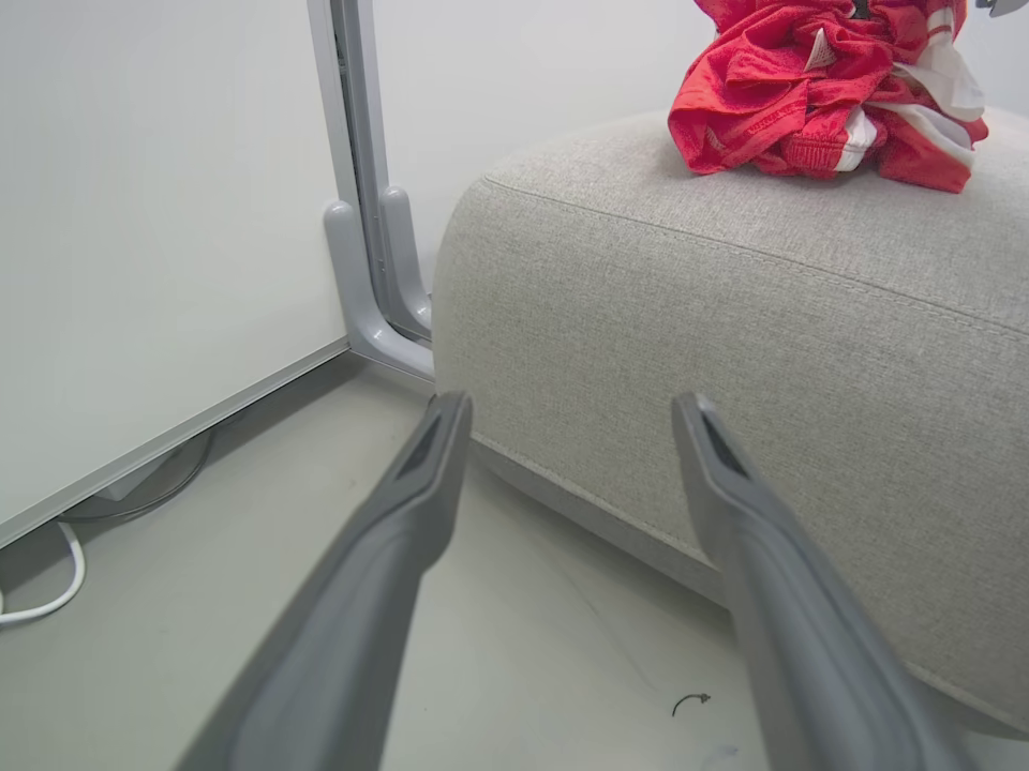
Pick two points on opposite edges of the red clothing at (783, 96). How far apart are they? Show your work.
True span: about 16.9 cm
Edge pixels: (676, 96), (982, 96)
Span in the image = 982 - 676 = 306 px
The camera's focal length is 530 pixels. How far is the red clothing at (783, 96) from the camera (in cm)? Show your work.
Distance = focal length * true span / span in the image = 530 * 16.9 / 306 = 29.3 cm
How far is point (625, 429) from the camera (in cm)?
36.0
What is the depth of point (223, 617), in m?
0.43
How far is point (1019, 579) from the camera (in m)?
0.26
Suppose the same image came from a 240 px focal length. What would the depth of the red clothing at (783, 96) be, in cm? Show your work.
Distance = focal length * true span / span in the image = 240 * 16.9 / 306 = 13.3 cm
